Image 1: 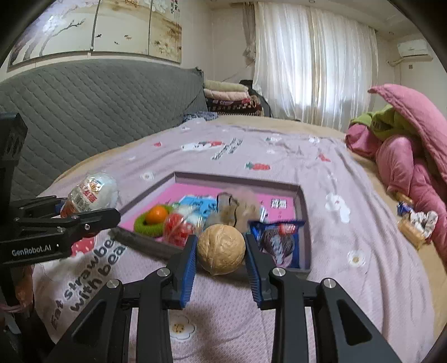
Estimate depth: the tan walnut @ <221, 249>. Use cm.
9.8 centimeters
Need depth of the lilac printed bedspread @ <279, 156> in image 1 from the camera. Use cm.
57.2 centimeters
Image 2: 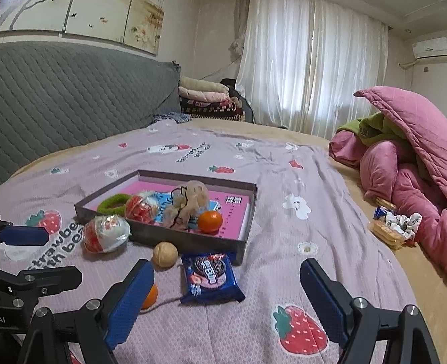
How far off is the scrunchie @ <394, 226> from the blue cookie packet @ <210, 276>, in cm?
40.7 centimeters
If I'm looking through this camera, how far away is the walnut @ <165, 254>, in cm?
23.4 centimeters
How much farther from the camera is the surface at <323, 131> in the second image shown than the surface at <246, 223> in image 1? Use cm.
243.6 centimeters
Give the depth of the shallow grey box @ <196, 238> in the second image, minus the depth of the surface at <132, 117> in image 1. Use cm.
-60.3 centimeters
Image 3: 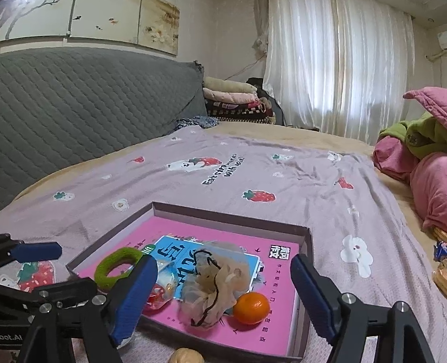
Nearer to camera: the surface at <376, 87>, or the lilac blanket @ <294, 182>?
The lilac blanket @ <294, 182>
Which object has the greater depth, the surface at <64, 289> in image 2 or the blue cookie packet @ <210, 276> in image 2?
The blue cookie packet @ <210, 276> in image 2
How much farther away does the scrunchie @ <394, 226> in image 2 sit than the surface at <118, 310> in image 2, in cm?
26.2 centimeters
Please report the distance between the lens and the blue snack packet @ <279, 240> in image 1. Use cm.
17.9 centimeters
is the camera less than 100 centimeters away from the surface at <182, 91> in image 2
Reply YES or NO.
NO
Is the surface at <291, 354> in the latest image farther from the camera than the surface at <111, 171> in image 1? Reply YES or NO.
NO
